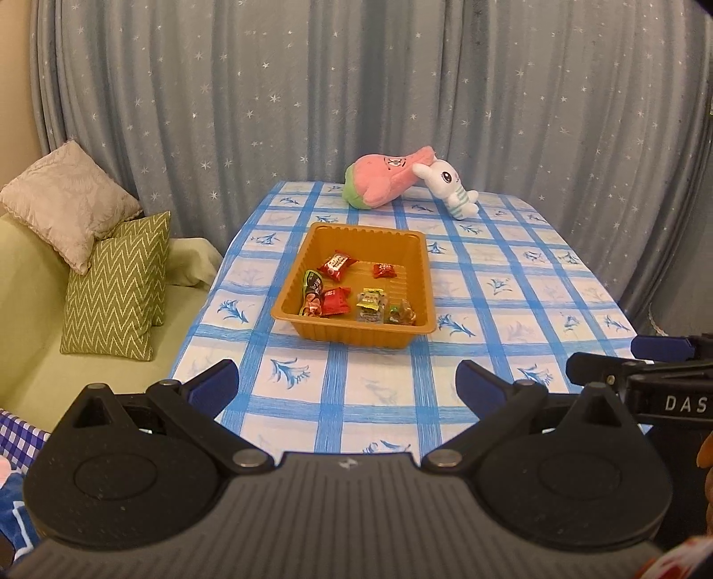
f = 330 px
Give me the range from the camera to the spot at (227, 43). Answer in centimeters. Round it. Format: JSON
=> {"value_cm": 78}
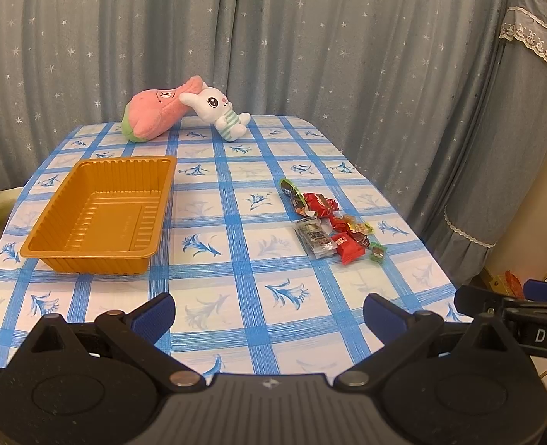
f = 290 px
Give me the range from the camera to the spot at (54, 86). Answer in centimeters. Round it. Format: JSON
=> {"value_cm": 70}
